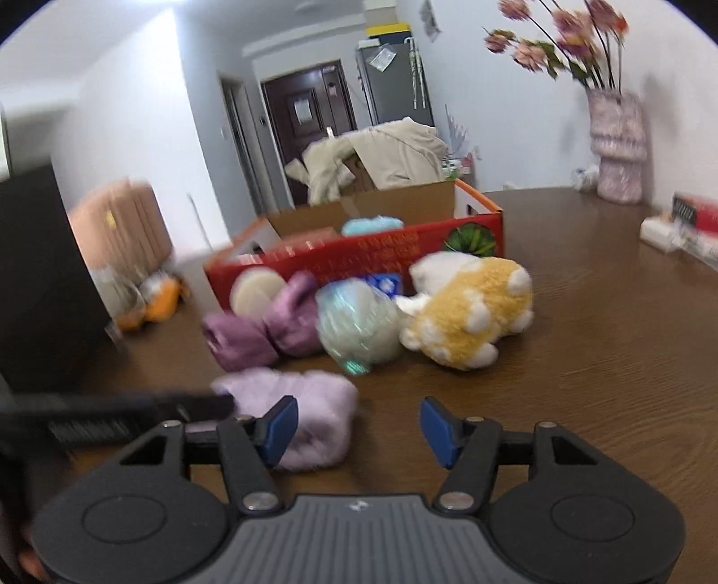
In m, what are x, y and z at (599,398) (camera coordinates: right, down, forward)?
(0.156, 0.048, 0.174)

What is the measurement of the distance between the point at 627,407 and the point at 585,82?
26.63 inches

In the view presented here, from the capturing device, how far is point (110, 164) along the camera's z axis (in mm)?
2276

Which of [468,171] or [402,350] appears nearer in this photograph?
[402,350]

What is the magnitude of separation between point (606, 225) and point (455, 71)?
1807 millimetres

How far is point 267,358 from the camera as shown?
0.274 metres

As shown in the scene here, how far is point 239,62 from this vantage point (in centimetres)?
313.0

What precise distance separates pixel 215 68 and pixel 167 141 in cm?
112.9

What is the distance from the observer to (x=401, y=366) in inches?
9.88

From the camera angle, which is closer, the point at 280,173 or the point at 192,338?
the point at 192,338

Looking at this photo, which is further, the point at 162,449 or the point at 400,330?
the point at 400,330

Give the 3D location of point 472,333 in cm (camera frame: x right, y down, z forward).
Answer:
(7.2, 0.6, 20.7)

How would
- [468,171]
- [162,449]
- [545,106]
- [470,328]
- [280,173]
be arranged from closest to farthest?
[162,449] < [470,328] < [545,106] < [468,171] < [280,173]

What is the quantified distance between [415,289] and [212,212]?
2.856 meters

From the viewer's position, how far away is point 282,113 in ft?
13.043

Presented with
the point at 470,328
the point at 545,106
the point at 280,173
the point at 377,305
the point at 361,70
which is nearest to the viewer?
the point at 470,328

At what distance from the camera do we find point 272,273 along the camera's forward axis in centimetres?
32.5

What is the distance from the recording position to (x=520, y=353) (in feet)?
0.755

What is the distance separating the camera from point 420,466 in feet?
0.568

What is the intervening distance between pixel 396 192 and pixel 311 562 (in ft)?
1.742

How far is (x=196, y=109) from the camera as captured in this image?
2.206m

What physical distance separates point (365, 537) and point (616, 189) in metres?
0.755

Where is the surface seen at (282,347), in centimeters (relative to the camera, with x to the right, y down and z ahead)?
(-6.5, 1.9, 27.5)
